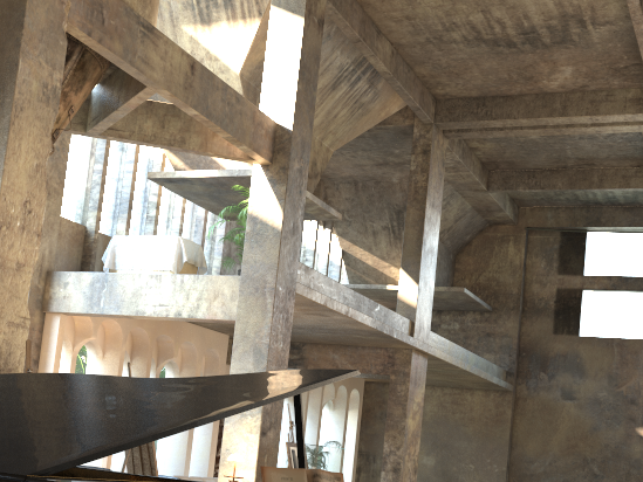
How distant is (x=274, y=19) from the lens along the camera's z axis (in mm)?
16378

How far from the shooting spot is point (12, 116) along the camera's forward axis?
8.98m

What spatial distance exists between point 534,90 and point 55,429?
2092 cm

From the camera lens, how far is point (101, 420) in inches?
83.1

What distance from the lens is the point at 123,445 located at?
6.16 ft

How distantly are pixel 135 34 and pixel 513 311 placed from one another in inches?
804

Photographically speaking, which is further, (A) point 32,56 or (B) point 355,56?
(B) point 355,56

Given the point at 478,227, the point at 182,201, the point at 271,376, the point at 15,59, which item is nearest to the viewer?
the point at 271,376

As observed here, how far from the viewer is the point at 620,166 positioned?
26580 mm

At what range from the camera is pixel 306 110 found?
1625 centimetres

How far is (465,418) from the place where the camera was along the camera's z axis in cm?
3042

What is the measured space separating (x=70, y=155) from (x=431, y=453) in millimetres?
16925

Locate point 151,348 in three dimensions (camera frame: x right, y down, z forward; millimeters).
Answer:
(-3341, 2105, 19989)

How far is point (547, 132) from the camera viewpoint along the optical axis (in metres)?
22.9

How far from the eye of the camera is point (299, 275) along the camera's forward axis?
16.7 metres

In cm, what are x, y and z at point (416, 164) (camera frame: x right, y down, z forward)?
(205, -164, 2288)

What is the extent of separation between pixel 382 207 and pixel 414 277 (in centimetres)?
630

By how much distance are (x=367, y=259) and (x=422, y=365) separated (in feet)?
24.4

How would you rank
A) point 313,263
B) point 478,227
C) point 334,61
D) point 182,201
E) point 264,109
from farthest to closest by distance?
point 478,227 → point 313,263 → point 182,201 → point 334,61 → point 264,109

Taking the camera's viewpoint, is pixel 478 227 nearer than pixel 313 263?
No

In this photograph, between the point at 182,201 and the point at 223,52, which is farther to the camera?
the point at 182,201

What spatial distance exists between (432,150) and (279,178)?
790 cm

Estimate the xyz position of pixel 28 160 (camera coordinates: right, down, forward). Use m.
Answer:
(-2.63, -0.72, 9.18)
